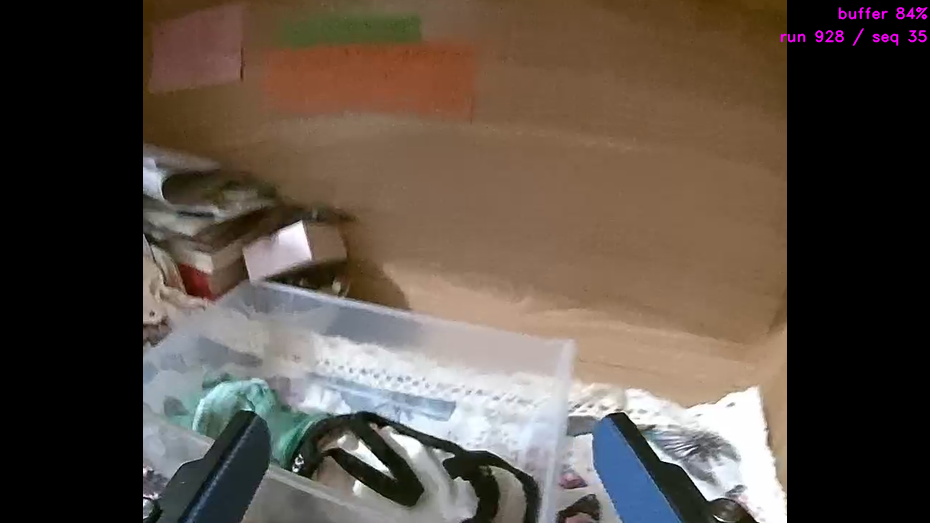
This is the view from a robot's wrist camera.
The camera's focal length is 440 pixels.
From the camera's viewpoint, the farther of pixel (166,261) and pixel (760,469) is pixel (166,261).
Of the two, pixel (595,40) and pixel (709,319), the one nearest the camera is pixel (595,40).
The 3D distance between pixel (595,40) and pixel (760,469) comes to 33 cm.
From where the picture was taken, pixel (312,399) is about 30 cm away.
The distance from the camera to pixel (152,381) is 21 cm.
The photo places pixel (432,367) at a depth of 32 cm.
